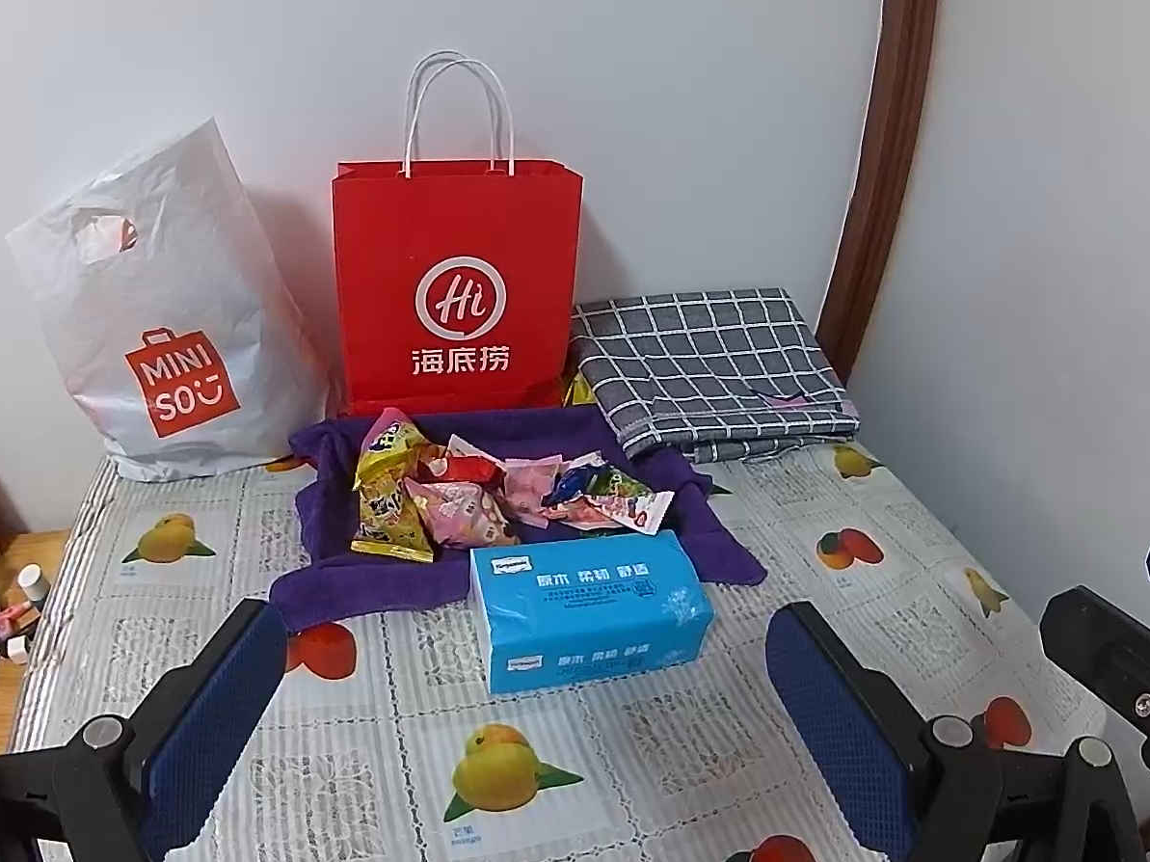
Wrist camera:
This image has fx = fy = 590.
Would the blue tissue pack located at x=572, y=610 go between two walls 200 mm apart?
yes
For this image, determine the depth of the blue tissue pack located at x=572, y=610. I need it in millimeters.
I'd say 368 mm.
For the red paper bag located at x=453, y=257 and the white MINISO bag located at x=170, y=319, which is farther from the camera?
Looks like the red paper bag.
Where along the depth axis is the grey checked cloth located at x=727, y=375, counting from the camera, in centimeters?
Estimated at 67.4 cm.
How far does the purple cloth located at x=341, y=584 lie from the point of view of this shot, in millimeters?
I'd estimate 408 mm.
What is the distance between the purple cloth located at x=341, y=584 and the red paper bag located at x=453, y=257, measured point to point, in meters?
It comes to 0.298 m.
